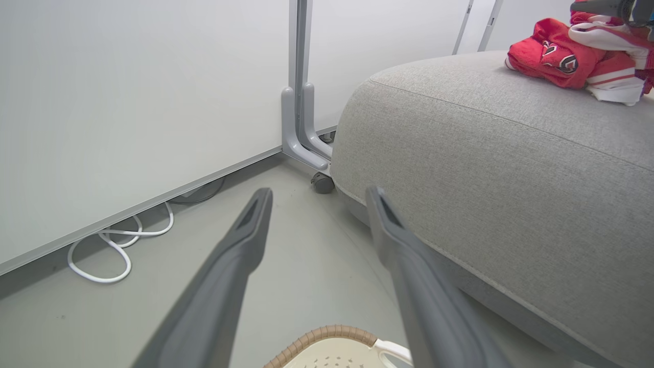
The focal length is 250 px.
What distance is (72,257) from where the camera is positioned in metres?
0.459

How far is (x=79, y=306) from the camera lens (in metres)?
0.392

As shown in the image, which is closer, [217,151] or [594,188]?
[594,188]

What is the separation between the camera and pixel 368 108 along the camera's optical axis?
41.7 centimetres

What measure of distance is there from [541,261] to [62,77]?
0.678 meters

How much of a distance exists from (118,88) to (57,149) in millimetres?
127

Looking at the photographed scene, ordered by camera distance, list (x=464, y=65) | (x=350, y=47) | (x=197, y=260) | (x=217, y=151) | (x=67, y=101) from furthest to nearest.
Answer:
(x=350, y=47), (x=217, y=151), (x=197, y=260), (x=464, y=65), (x=67, y=101)

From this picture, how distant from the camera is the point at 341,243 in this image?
55.8 centimetres

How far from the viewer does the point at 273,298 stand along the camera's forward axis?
0.443 meters

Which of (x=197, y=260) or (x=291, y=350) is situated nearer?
(x=291, y=350)

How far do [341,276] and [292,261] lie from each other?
10.4 centimetres

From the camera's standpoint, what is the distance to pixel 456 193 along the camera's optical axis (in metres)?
0.346

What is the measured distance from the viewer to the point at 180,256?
490 millimetres

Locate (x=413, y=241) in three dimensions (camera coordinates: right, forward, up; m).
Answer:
(0.024, 0.069, -0.018)

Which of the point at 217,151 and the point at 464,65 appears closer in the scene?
the point at 464,65

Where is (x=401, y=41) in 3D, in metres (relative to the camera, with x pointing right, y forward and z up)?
(0.283, 0.934, 0.514)

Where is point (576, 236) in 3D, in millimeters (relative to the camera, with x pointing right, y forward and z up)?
(277, 263, -67)

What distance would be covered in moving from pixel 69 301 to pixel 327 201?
537 mm

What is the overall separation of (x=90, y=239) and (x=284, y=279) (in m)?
0.416

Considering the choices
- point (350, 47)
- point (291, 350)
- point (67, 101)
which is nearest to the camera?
point (291, 350)

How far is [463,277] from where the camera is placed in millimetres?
394

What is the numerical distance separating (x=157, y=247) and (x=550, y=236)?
654 mm

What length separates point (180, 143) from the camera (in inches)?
19.57
